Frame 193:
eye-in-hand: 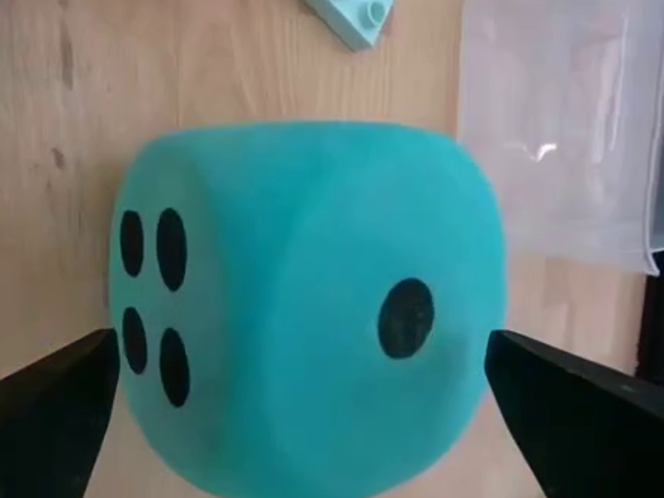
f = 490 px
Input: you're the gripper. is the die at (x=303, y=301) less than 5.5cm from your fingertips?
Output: yes
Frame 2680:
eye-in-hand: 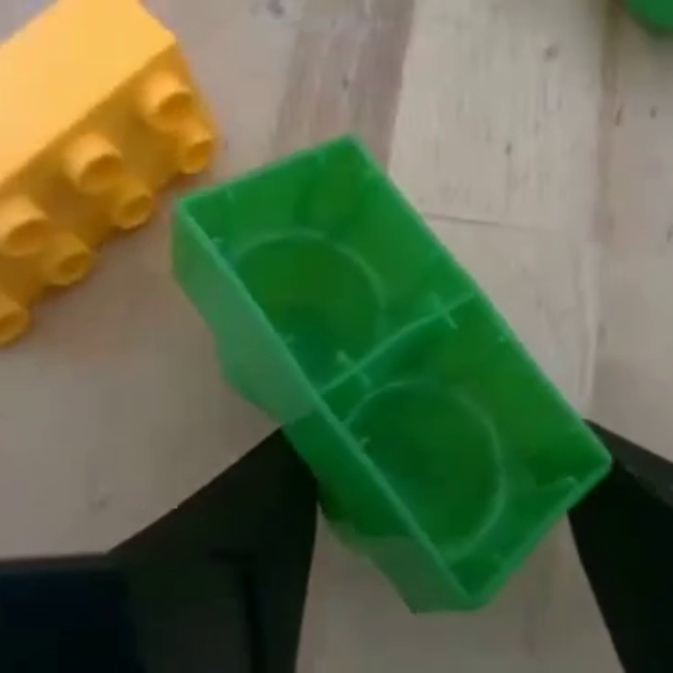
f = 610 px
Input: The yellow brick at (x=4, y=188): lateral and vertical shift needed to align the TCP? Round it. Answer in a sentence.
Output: Relative to where the gripper currently aims, the yellow brick at (x=4, y=188) lies 7cm to the left and 4cm up.
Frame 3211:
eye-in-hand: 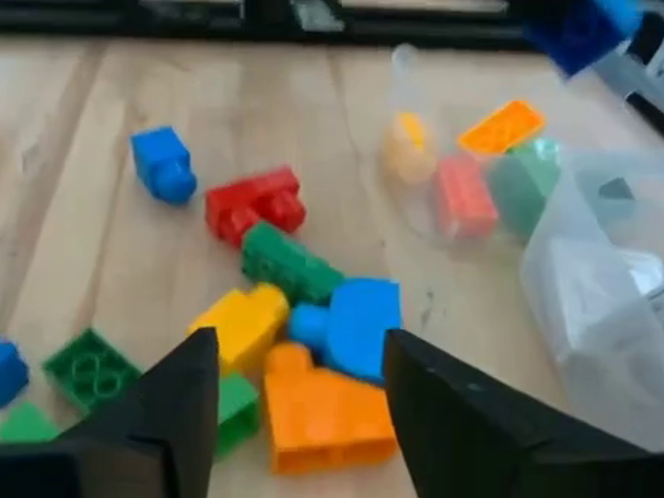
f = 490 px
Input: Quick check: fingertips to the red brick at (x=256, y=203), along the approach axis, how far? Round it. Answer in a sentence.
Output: Only counting the approach direction, the red brick at (x=256, y=203) is forward of the fingertip plane by 22cm.
